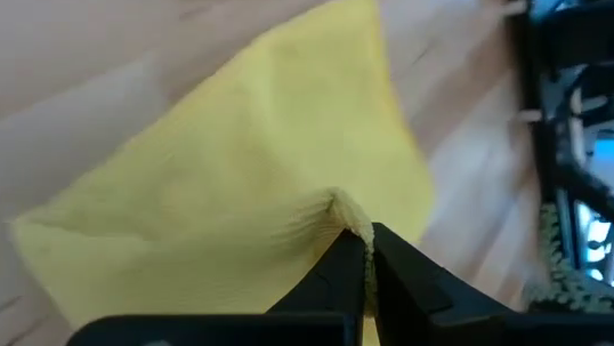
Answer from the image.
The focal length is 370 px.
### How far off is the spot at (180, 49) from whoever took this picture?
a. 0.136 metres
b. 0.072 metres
a. 0.136 metres

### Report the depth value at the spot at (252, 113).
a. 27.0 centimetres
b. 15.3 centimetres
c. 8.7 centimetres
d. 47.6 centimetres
b. 15.3 centimetres

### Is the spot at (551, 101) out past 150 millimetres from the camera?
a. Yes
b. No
a. Yes

